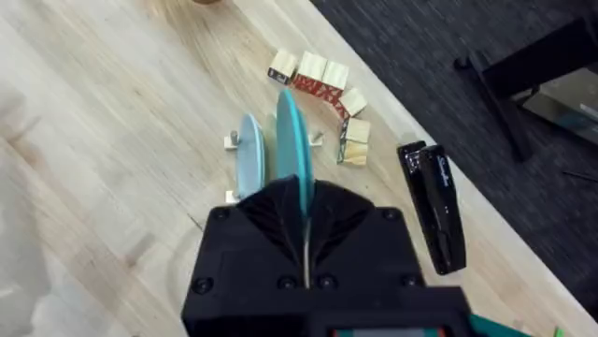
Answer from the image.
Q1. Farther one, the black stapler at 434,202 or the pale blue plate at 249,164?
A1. black stapler

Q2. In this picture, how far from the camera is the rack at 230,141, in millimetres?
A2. 426

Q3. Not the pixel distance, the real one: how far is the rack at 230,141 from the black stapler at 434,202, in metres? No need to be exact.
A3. 0.27

